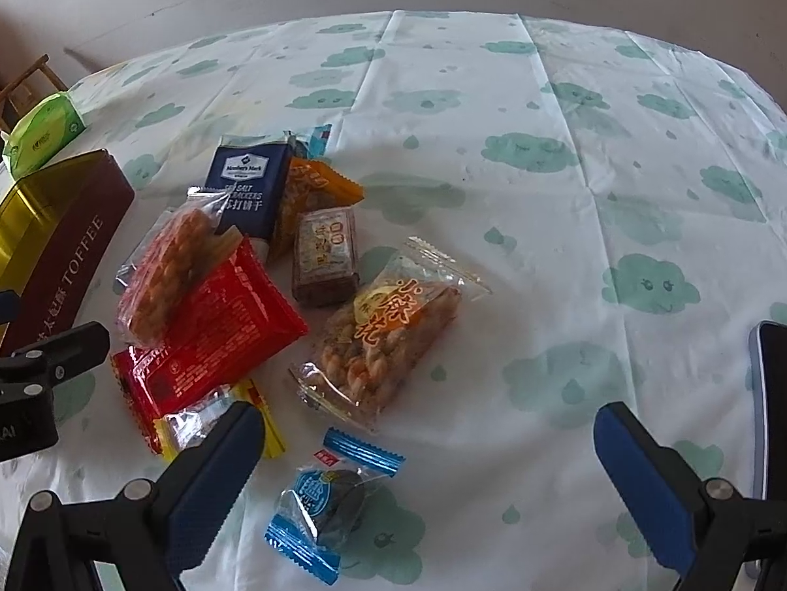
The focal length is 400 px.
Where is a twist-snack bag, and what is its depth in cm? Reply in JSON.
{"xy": [390, 333], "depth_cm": 17.2}
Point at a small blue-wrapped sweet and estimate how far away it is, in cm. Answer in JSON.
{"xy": [324, 500], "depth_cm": 13.2}
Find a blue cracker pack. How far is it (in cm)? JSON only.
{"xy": [249, 186], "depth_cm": 20.4}
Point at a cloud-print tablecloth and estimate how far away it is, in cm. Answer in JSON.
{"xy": [566, 108], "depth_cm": 31.5}
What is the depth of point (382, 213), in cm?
24.3
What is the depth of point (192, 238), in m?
0.176
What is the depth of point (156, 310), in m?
0.159
